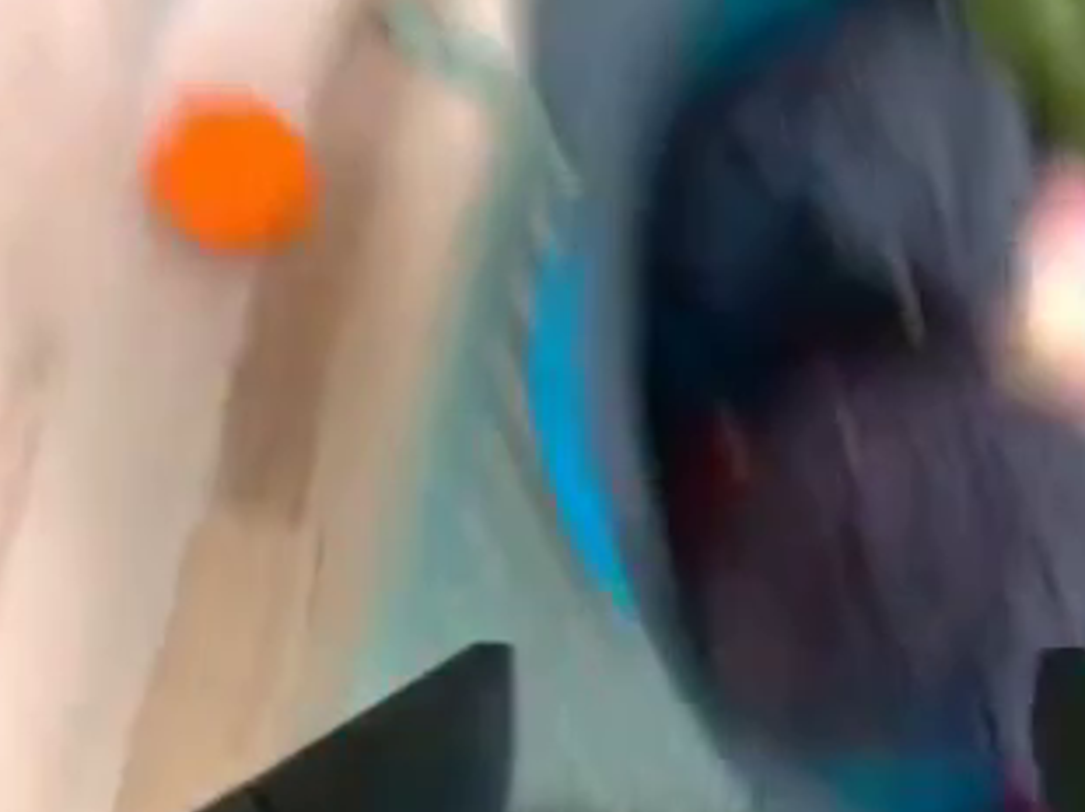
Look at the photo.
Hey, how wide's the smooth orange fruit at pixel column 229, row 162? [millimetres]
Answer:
44 millimetres
